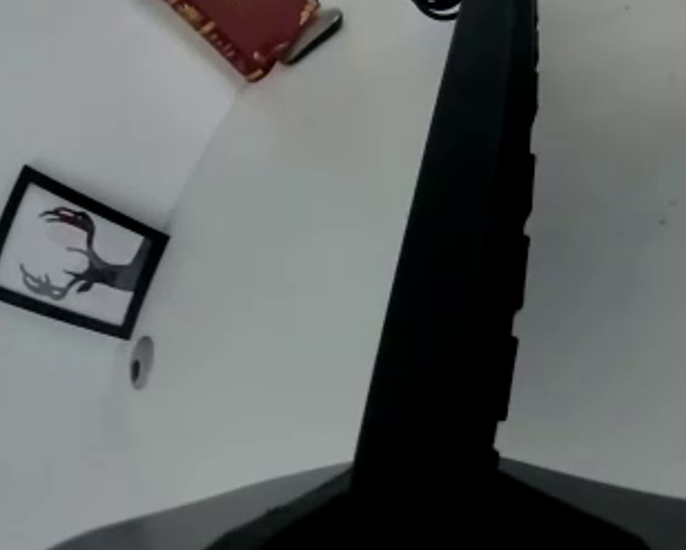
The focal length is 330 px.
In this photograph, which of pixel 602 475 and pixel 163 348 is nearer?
pixel 602 475

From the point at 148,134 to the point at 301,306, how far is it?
1.151 feet

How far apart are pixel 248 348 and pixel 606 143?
1.042 ft

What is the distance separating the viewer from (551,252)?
0.565ft

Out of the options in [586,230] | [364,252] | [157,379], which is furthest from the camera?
[157,379]

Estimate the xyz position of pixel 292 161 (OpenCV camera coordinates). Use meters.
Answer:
(-0.053, -0.117, 0.342)

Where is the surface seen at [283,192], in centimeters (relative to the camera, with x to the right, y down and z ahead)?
(-5.9, -8.1, 33.2)

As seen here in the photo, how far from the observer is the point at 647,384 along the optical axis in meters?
0.122

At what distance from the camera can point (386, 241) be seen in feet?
0.792

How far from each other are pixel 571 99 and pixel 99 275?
0.538 meters

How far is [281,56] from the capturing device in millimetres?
437

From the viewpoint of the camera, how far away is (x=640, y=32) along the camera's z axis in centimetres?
17.1

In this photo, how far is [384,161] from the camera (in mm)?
269

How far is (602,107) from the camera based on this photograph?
17.6cm

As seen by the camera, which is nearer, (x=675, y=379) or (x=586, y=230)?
(x=675, y=379)

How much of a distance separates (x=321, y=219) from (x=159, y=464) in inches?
12.43

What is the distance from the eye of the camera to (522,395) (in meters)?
0.158

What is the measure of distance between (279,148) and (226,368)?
237 millimetres

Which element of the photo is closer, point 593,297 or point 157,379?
point 593,297

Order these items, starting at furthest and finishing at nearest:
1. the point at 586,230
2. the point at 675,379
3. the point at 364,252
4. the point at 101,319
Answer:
the point at 101,319, the point at 364,252, the point at 586,230, the point at 675,379

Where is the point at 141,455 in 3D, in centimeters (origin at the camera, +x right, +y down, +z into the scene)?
(-24.7, 21.0, 35.4)

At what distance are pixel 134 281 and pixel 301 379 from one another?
323mm

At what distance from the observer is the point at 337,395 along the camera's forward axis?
225 mm
